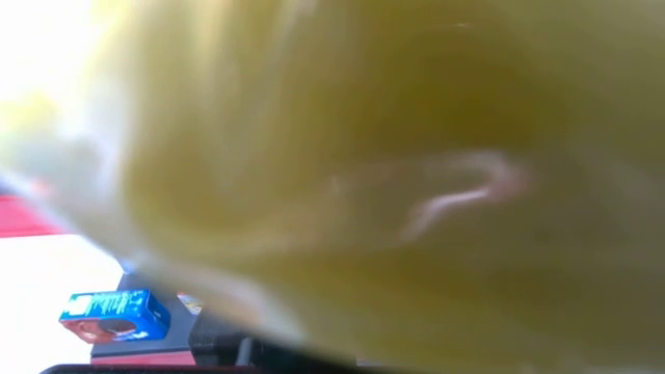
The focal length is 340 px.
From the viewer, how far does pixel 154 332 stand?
603 mm

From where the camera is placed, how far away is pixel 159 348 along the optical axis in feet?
1.924

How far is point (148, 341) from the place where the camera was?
0.610 meters

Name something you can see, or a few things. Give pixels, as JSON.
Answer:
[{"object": "small blue box", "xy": [114, 315]}]

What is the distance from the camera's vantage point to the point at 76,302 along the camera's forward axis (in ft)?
1.816

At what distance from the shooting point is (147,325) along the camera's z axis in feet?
1.922
